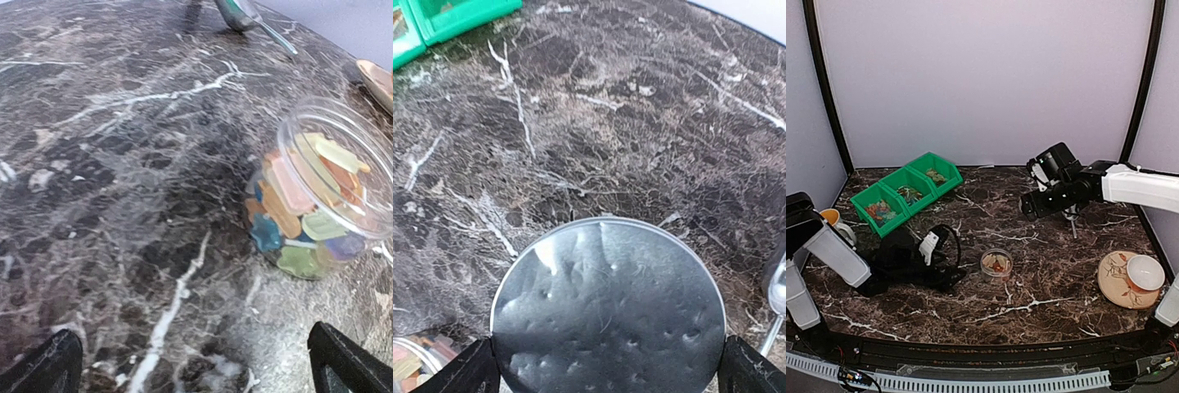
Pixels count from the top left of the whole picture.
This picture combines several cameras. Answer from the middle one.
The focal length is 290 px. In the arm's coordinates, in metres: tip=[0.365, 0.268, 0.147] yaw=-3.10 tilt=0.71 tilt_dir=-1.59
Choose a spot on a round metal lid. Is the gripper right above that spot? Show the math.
Round metal lid: pixel (607, 313)
Going straight down, the gripper lands at: (608, 355)
Offset right in the picture ≈ 0.000 m
Offset up in the picture ≈ 0.016 m
Picture right, in the arm's axes = (cos(yaw), sin(yaw)) = (cos(-3.10), sin(-3.10)) = (-0.999, -0.042)
Picture up, in the arm's axes = (-sin(yaw), cos(yaw)) = (0.042, -0.999)
Move = offset right · picture right + offset up · picture up = 0.000 · (-0.999, -0.042) + 0.016 · (0.042, -0.999) = (0.001, -0.016) m
Goal = tip + move = (0.365, 0.268) + (0.001, -0.016) = (0.366, 0.252) m
Length of the move = √(0.001² + (-0.016)²) = 0.016 m
Lined up (within 0.02 m)? 0.016 < 0.02, so yes
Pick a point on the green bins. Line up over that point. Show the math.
Green bins: pixel (420, 21)
Going straight down, the gripper lands at: (608, 355)
Offset right in the picture ≈ -0.202 m
Offset up in the picture ≈ 0.287 m
Picture right, in the arm's axes = (cos(yaw), sin(yaw)) = (cos(-3.10), sin(-3.10)) = (-0.999, -0.042)
Picture up, in the arm's axes = (-sin(yaw), cos(yaw)) = (0.042, -0.999)
Move = offset right · picture right + offset up · picture up = -0.202 · (-0.999, -0.042) + 0.287 · (0.042, -0.999) = (0.214, -0.278) m
Goal = tip + move = (0.365, 0.268) + (0.214, -0.278) = (0.579, -0.010) m
Length of the move = √(0.214² + (-0.278)²) = 0.351 m
Lined up to begin with (within 0.02 m)? 0.351 ≥ 0.02, so no
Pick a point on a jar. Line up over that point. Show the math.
Jar: pixel (405, 369)
Going straight down, the gripper lands at: (608, 355)
Offset right in the picture ≈ -0.151 m
Offset up in the picture ≈ -0.050 m
Picture right, in the arm's axes = (cos(yaw), sin(yaw)) = (cos(-3.10), sin(-3.10)) = (-0.999, -0.042)
Picture up, in the arm's axes = (-sin(yaw), cos(yaw)) = (0.042, -0.999)
Move = offset right · picture right + offset up · picture up = -0.151 · (-0.999, -0.042) + (-0.050) · (0.042, -0.999) = (0.149, 0.056) m
Goal = tip + move = (0.365, 0.268) + (0.149, 0.056) = (0.514, 0.324) m
Length of the move = √(0.149² + 0.056²) = 0.159 m
Lined up to begin with (within 0.02 m)? 0.159 ≥ 0.02, so no
